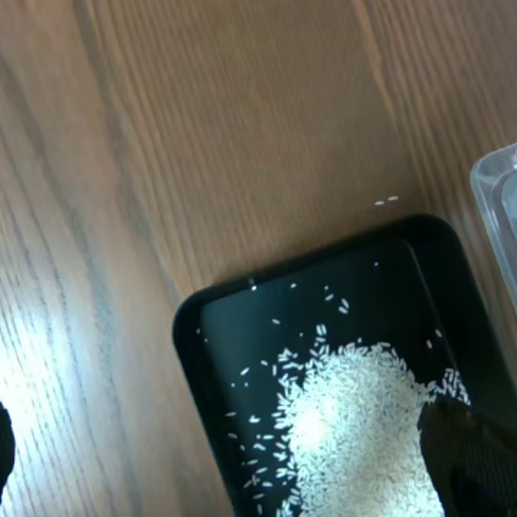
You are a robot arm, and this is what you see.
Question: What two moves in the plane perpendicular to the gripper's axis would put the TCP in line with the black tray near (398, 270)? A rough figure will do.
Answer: Go 13cm right and 8cm down.

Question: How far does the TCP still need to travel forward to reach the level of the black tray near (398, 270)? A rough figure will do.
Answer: Close to 22cm.

